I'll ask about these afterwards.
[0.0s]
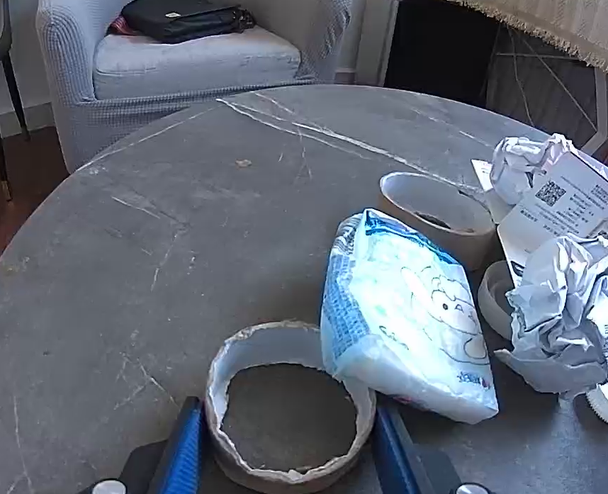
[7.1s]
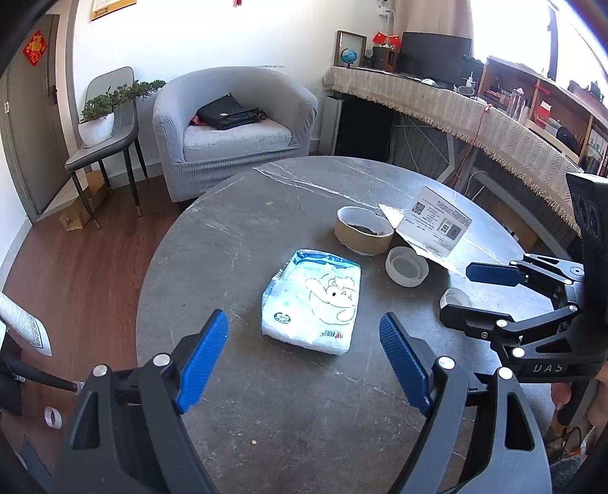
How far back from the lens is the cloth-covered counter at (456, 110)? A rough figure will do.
641 millimeters
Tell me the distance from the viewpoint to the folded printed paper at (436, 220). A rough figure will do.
193 millimeters
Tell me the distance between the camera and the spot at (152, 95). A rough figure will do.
939 millimeters
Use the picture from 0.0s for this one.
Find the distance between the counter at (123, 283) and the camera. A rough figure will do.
162 millimeters
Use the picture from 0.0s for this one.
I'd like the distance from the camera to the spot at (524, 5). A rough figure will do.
862 millimeters
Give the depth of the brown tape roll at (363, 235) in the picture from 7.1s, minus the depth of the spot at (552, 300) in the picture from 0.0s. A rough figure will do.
79 millimeters
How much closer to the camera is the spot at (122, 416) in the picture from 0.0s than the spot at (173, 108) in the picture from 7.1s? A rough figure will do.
566 millimeters
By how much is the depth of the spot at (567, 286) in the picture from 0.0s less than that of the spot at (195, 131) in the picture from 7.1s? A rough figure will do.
805 millimeters
